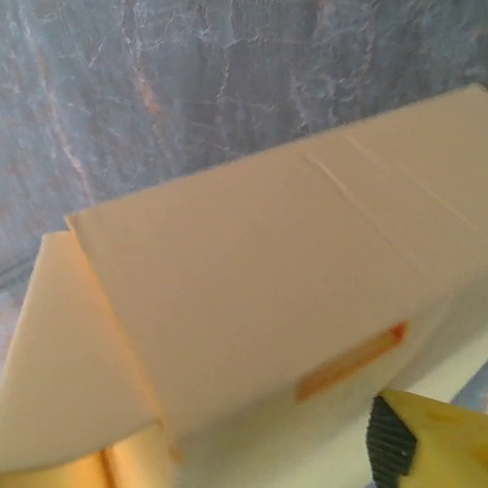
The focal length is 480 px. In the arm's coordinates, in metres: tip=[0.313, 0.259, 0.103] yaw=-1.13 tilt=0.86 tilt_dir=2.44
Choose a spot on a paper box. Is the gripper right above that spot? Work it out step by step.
Paper box: at (287, 259)
Spot straight below the gripper: (440, 209)
Gap right in the image ≈ -0.002 m
Gap up in the image ≈ 0.029 m, after correcting for the viewing angle (in raw pixels, the point is below the landing spot)
Image right, in the arm's axes = (cos(yaw), sin(yaw)) = (cos(-1.13), sin(-1.13)) = (0.427, -0.904)
Image up, in the arm's axes = (-sin(yaw), cos(yaw)) = (0.904, 0.427)
Move = gap right · image right + gap up · image up = -0.002 · (0.427, -0.904) + 0.029 · (0.904, 0.427) = (0.025, 0.014) m
Target = tip + move = (0.313, 0.259) + (0.025, 0.014) = (0.338, 0.273) m
Distance to move = √(0.025² + 0.014²) = 0.029 m
Lined up (within 0.02 m)? 0.029 ≥ 0.02, so no
